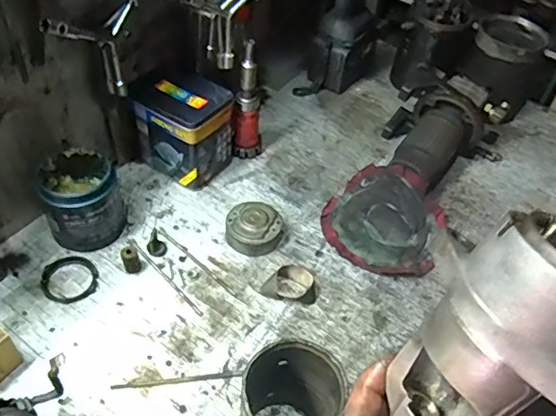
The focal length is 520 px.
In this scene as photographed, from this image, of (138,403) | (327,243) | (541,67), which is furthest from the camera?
(541,67)

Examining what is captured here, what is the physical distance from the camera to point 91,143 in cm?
71.2

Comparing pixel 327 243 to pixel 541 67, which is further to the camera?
pixel 541 67

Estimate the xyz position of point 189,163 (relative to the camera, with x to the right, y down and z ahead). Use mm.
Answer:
(-122, -61, 721)

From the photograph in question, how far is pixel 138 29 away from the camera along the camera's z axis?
0.705 metres

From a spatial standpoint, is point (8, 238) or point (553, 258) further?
point (8, 238)

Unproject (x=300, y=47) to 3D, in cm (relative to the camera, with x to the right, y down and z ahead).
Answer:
(4.4, -31.0, 100.7)

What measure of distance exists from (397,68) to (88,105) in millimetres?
578

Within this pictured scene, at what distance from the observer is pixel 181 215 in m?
0.723

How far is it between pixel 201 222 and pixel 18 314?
248mm

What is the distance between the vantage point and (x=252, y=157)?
0.813 m

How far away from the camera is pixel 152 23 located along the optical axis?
2.339 ft

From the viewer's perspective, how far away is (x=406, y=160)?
0.748 meters

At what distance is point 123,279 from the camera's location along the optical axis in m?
0.648

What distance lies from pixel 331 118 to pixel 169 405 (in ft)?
1.788

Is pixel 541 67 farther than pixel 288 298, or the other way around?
pixel 541 67

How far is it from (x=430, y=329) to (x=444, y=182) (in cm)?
57.2

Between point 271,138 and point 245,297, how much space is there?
1.007 feet

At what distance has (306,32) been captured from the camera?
1.005 meters

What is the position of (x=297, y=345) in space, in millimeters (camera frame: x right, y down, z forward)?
(17, 122, 462)

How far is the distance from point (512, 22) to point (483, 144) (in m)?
0.216

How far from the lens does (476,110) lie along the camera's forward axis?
0.799 metres

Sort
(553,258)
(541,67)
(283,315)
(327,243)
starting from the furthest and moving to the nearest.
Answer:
1. (541,67)
2. (327,243)
3. (283,315)
4. (553,258)
